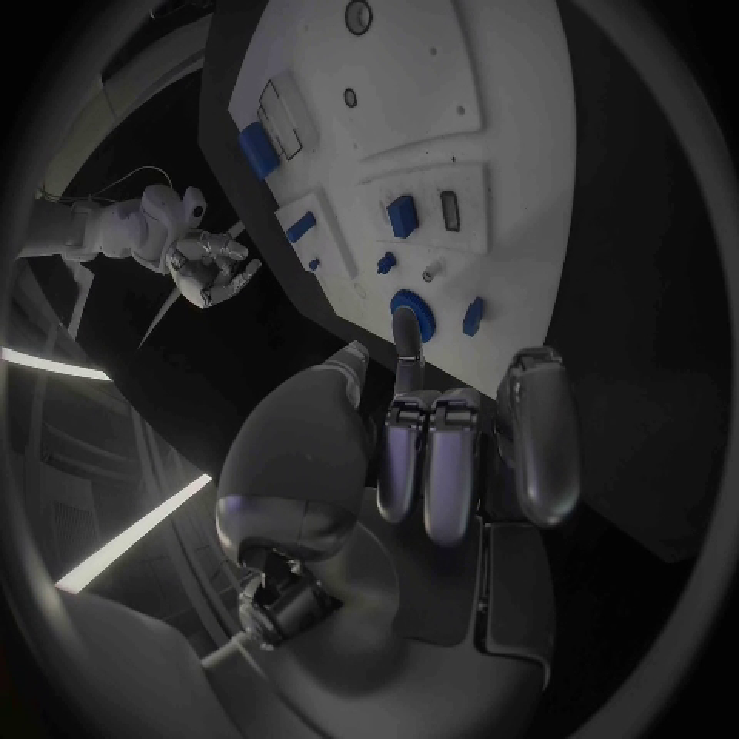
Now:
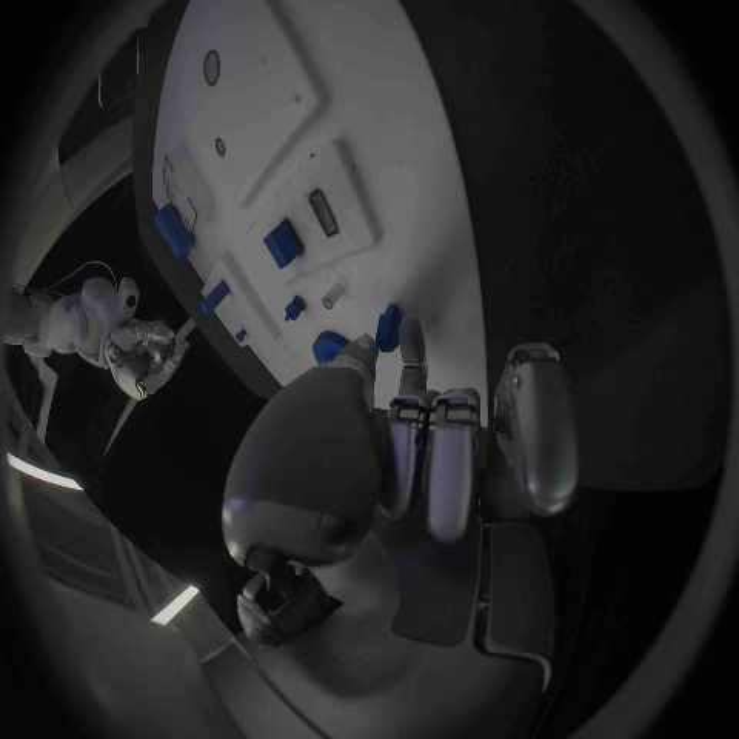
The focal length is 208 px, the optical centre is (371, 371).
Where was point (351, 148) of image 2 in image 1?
[491, 175]
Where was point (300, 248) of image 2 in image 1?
[416, 224]
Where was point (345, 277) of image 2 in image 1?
[446, 260]
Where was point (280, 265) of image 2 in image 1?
[396, 233]
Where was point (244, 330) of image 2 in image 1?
[317, 259]
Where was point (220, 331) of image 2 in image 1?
[285, 250]
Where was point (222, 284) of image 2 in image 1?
[308, 215]
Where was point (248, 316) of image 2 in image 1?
[327, 250]
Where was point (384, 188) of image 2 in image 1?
[506, 219]
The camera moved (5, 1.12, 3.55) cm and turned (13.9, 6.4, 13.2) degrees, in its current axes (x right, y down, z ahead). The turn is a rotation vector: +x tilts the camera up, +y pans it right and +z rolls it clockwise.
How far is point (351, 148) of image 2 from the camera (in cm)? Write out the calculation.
Match in image 1: (491, 175)
Lens distortion: too large to triangulate
Depth ≈ 8.5 cm
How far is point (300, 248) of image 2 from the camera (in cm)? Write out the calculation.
Match in image 1: (416, 224)
Lens distortion: too large to triangulate
Depth ≈ 13.2 cm
